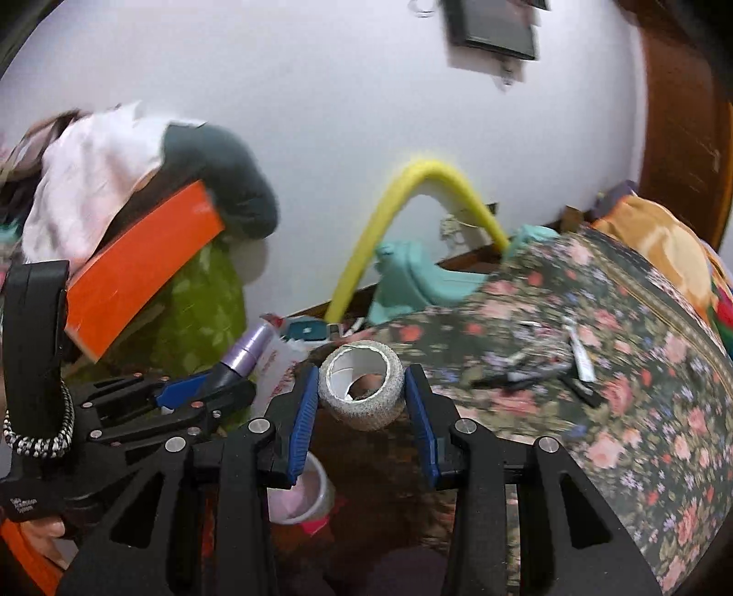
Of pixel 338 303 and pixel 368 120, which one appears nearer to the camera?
pixel 368 120

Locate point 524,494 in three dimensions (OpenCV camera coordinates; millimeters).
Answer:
(46, 53, 55)

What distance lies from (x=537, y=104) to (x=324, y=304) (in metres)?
1.30

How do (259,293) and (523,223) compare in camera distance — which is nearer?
(259,293)

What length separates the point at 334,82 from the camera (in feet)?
2.01

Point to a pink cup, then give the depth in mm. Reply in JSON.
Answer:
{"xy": [298, 495], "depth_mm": 594}

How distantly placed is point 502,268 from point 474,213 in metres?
0.64

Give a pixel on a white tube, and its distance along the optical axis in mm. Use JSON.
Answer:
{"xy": [582, 358], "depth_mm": 283}

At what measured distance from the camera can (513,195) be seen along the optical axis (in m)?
1.10

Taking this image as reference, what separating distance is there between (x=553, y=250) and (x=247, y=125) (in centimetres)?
78.0

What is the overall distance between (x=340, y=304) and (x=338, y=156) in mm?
517

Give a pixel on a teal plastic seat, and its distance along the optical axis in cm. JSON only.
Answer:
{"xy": [412, 280], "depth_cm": 80.4}

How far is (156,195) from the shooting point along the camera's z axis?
14.38 inches

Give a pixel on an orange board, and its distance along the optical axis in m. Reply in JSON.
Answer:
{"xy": [138, 271], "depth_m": 0.274}

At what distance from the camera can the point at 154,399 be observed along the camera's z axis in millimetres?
135

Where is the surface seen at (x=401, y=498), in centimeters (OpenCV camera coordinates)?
(5.7, 25.3, 30.1)

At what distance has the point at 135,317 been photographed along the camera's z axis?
1.068 ft

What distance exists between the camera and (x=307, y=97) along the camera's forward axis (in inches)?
24.39

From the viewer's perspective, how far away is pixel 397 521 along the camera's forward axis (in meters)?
0.55

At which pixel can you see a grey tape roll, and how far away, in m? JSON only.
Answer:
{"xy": [362, 390], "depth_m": 0.123}

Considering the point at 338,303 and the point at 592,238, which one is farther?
the point at 338,303

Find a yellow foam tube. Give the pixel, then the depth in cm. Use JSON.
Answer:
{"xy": [390, 216], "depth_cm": 89.5}

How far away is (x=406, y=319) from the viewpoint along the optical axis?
391 mm
